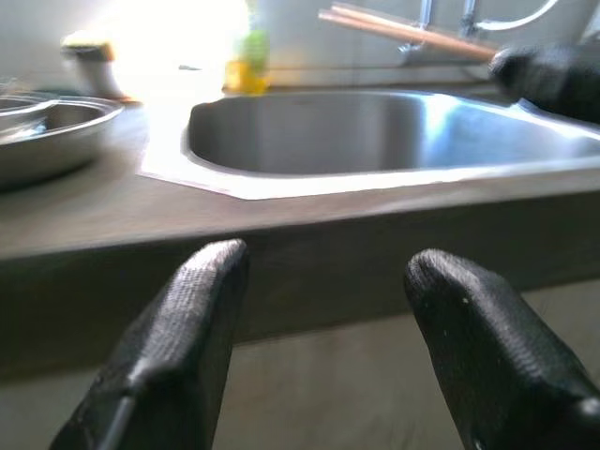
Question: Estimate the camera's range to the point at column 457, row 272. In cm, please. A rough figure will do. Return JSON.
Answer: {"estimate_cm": 8}

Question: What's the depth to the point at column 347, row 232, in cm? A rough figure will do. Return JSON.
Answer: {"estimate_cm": 21}

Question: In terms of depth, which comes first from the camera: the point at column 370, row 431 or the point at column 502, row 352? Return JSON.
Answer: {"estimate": "point at column 502, row 352"}

